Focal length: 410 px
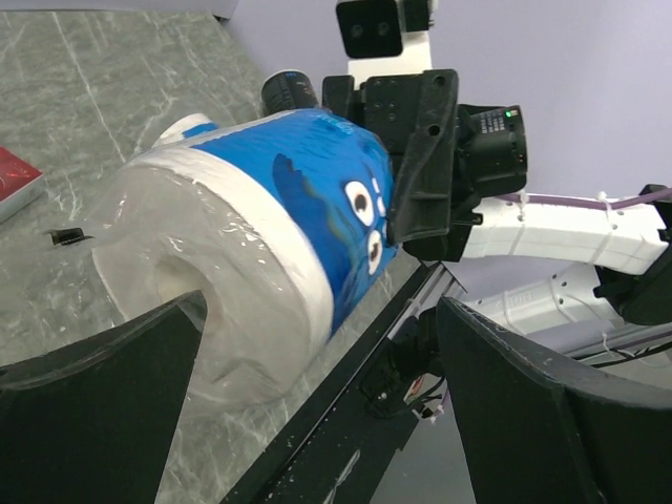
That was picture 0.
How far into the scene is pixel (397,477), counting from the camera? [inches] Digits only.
23.0
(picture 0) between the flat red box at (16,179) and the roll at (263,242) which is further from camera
flat red box
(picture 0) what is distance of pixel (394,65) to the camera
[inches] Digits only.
11.0
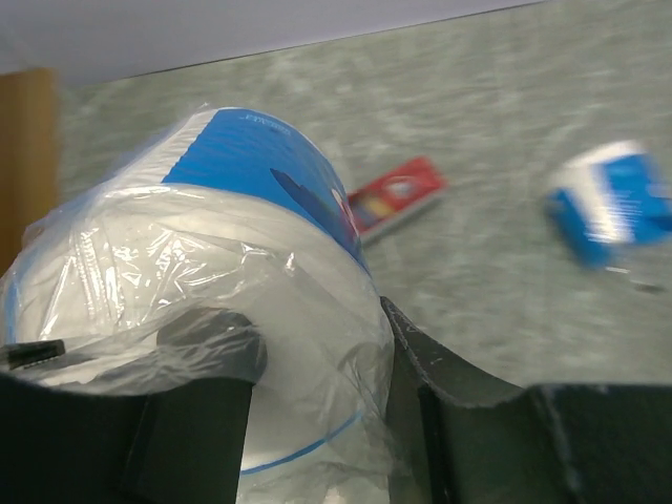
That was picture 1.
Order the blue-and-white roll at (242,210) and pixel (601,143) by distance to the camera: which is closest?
blue-and-white roll at (242,210)
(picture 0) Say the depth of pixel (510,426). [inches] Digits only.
3.4
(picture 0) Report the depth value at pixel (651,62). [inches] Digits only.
22.8
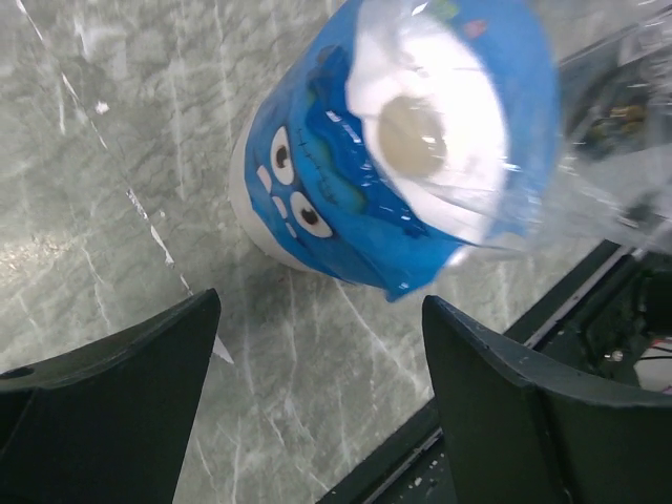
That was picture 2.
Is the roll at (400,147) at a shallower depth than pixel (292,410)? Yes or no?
yes
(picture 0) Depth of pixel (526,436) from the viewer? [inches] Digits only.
3.1
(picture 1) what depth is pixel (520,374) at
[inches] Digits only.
19.1
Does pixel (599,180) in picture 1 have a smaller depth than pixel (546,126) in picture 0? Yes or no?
yes
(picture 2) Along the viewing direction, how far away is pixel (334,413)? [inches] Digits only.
10.1
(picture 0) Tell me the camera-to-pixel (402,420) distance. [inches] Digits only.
25.1
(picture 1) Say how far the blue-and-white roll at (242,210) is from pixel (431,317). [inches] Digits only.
16.6
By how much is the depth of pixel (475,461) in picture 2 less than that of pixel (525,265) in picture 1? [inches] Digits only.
17.0
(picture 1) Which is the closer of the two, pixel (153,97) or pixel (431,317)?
pixel (431,317)
